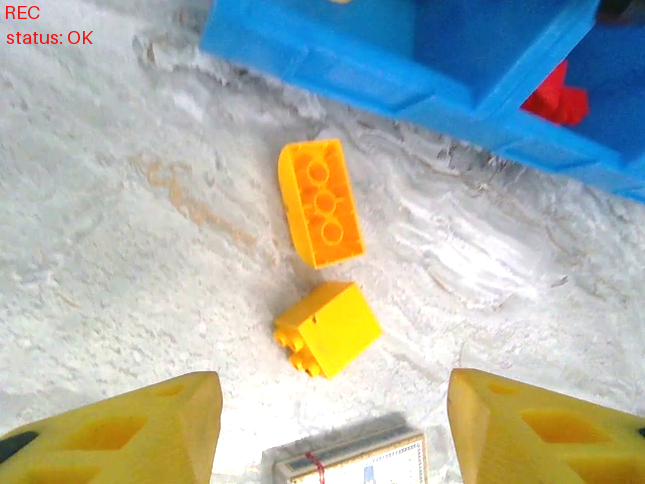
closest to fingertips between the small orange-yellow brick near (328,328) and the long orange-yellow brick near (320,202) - the small orange-yellow brick
